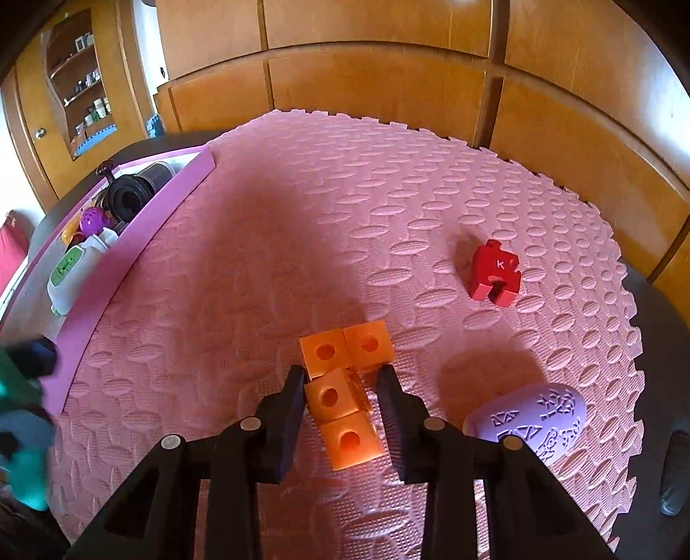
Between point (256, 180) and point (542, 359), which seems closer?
point (542, 359)

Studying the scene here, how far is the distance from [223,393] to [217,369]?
0.014m

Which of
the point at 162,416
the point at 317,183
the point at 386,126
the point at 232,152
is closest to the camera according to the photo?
the point at 162,416

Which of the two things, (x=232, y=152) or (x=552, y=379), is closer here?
(x=552, y=379)

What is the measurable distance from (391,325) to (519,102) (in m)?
0.340

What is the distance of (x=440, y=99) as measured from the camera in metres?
0.296

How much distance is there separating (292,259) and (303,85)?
0.379m

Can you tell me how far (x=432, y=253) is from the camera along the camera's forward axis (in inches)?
6.96

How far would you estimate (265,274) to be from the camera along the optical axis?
166 mm

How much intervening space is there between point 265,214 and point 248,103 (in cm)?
41.5

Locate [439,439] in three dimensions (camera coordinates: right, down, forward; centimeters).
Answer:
(2.8, 4.6, 6.6)

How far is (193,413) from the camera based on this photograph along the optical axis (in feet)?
0.354

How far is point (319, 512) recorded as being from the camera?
82 mm

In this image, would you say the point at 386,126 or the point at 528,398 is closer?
the point at 528,398

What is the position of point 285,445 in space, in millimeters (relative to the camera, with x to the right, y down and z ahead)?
(-18, 49, 68)

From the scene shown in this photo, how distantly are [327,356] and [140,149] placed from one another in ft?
2.802

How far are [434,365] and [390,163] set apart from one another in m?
0.210

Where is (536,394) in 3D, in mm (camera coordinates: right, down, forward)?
(85, 48, 88)

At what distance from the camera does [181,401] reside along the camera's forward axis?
111 millimetres

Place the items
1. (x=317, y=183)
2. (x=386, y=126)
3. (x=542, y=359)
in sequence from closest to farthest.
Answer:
(x=542, y=359), (x=317, y=183), (x=386, y=126)

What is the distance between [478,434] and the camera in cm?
8.4

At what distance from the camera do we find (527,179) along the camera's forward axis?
265mm

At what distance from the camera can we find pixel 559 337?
0.438 ft
